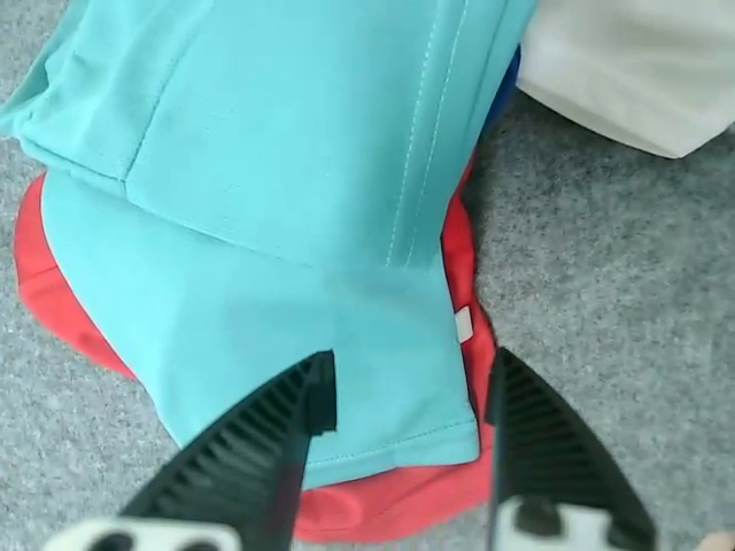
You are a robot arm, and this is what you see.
[request] I need to know which of the red shirt seen at (x=391, y=505) and the teal shirt seen at (x=276, y=172) is farther from the camera.
[reply] red shirt
[request] I need to know which of the point at (x=593, y=520) and the point at (x=585, y=339) is farther from the camera.
[reply] point at (x=585, y=339)
[request] I need to know which of the point at (x=474, y=35) and the point at (x=725, y=491) is farther from the camera.
[reply] point at (x=725, y=491)
